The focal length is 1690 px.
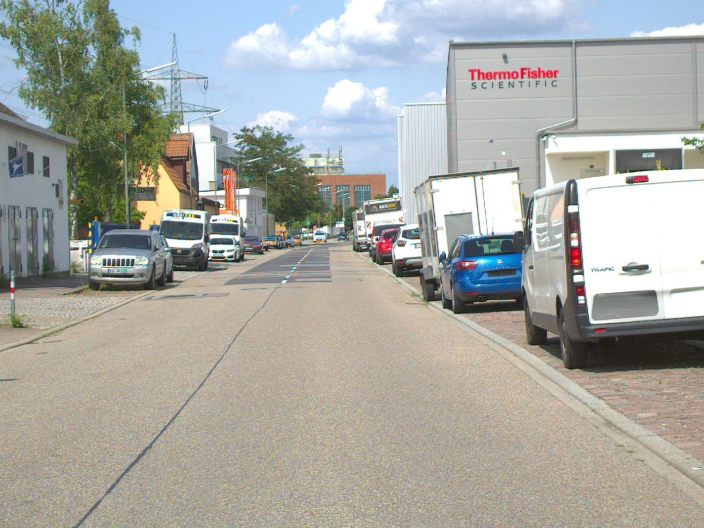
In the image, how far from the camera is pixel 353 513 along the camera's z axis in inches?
361

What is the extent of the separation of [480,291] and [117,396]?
14.6m

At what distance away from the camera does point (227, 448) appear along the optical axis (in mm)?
11675

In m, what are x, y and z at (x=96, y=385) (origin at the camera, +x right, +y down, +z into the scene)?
(-2.58, 1.23, 17.09)

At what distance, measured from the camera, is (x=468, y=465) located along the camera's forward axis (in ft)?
35.8

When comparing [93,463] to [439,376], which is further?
[439,376]

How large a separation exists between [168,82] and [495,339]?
188ft

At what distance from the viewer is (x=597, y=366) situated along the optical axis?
17.7 m

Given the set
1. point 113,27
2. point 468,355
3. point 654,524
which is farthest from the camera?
point 113,27

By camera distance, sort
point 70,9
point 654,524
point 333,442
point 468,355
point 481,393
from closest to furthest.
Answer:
1. point 654,524
2. point 333,442
3. point 481,393
4. point 468,355
5. point 70,9

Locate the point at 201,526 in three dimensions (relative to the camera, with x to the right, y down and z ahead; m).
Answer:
(-0.77, 1.34, 8.67)

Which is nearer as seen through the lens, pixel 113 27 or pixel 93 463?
pixel 93 463

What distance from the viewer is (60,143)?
53561mm

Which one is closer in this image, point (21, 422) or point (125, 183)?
point (21, 422)

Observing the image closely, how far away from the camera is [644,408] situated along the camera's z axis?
1408 centimetres

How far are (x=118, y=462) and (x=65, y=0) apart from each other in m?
56.5

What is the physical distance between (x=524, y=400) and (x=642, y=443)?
111 inches

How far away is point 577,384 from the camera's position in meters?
16.2

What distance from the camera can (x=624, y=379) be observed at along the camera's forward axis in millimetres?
16406

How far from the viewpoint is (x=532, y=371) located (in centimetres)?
1777

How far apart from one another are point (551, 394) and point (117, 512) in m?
7.12

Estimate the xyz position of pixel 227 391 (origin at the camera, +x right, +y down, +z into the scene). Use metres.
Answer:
(-1.16, 1.19, 15.87)

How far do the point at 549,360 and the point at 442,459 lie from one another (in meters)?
7.59
